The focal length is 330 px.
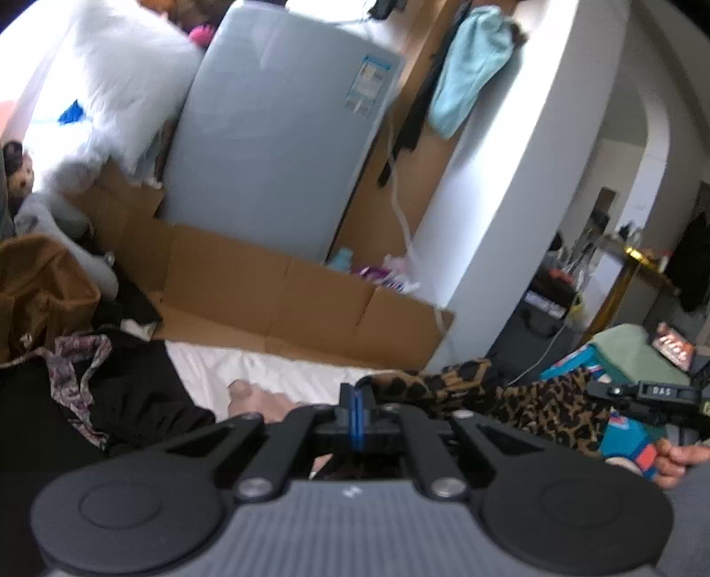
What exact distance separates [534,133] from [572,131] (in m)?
0.149

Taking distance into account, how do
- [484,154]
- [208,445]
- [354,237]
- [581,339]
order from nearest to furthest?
[208,445] → [484,154] → [354,237] → [581,339]

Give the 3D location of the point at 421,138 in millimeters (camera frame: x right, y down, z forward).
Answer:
(219, -548, 914)

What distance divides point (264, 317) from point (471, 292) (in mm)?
548

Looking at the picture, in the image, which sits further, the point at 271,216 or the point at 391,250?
the point at 391,250

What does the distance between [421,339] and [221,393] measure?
0.537m

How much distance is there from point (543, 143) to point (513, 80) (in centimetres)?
26.5

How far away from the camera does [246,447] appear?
0.079 meters

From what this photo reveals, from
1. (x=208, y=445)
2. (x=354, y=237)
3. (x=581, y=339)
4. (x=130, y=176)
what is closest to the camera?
(x=208, y=445)

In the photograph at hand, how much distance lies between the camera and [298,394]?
25.96 inches

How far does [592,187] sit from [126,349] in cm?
398.4

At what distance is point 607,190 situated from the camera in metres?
2.529

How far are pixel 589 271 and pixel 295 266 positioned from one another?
2.328 m

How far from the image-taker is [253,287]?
0.768 meters

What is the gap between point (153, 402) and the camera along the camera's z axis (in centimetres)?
42.5

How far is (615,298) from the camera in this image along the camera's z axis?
111.7cm

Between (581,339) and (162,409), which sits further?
(581,339)

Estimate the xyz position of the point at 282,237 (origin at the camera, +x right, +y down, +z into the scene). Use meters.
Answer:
(-0.167, -0.178, 0.761)

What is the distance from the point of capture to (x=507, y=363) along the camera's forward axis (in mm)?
1158

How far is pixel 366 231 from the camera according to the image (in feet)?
3.428

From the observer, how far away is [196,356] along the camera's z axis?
1.989ft

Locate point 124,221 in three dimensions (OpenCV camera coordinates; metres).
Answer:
(-0.531, -0.210, 0.606)

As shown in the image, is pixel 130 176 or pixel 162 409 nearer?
pixel 162 409
